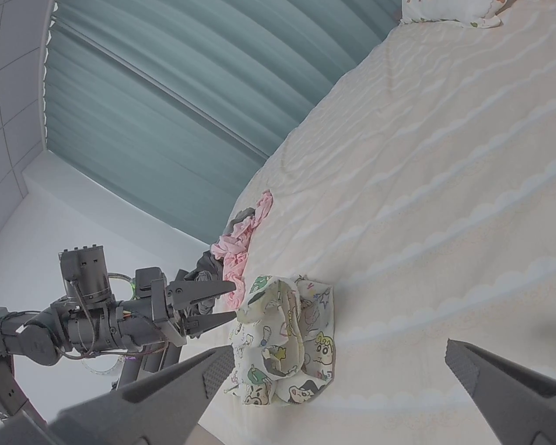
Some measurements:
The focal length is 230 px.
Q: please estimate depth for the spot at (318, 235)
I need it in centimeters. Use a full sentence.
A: The distance between the lens and the spot at (318, 235) is 42.3 centimeters.
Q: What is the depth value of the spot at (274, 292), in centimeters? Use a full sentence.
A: The spot at (274, 292) has a depth from the camera of 31.5 centimeters.
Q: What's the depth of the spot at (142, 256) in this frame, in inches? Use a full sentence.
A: Relative to the camera, the spot at (142, 256) sits at a depth of 99.4 inches.
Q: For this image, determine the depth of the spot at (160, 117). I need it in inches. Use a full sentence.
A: The spot at (160, 117) lies at roughly 68.9 inches from the camera.
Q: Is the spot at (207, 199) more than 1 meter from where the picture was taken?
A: Yep.
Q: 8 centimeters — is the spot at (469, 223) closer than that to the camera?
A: Nope.
